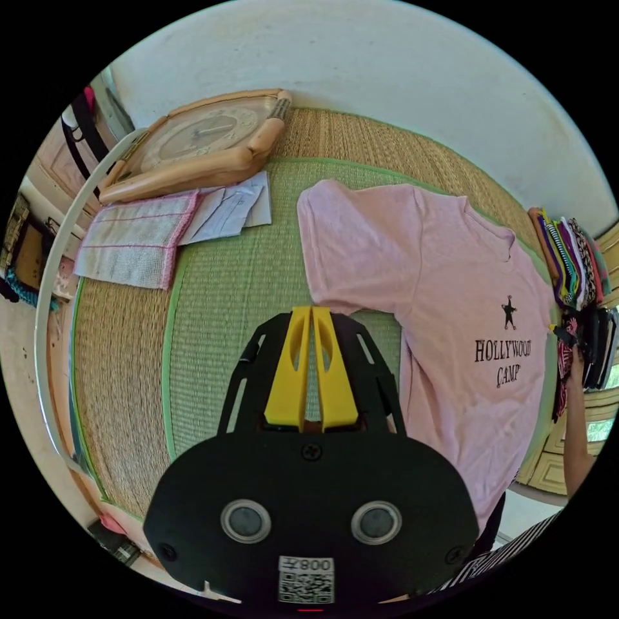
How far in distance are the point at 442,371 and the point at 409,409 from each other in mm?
84

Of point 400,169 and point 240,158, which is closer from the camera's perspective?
point 240,158

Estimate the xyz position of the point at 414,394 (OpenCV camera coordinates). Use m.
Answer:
(0.153, 0.119, 0.233)

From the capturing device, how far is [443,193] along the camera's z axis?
311 mm

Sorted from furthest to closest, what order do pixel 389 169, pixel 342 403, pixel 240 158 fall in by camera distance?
1. pixel 389 169
2. pixel 240 158
3. pixel 342 403

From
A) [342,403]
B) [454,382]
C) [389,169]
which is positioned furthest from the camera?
[389,169]

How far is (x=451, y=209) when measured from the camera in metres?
0.293

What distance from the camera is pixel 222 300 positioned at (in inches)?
9.06

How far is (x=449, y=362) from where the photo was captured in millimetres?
247

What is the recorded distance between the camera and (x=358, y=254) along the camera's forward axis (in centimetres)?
25.6

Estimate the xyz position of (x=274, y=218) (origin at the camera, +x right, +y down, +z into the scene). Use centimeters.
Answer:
(-6.1, -15.0, 25.7)

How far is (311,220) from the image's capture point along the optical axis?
0.256m

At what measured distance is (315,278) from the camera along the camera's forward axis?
24.4 centimetres

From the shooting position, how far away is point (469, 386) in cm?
24.3

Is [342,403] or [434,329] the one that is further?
[434,329]

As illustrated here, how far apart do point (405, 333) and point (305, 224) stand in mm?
218

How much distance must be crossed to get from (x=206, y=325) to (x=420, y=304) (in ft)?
1.025

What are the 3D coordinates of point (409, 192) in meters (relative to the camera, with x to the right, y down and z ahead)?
(0.196, -0.247, 0.288)

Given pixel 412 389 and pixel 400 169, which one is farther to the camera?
pixel 400 169

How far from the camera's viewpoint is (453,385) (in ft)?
0.791

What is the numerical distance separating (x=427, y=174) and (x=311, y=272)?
41.9 cm

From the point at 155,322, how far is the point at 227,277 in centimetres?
13.9

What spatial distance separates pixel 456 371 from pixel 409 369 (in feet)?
0.352
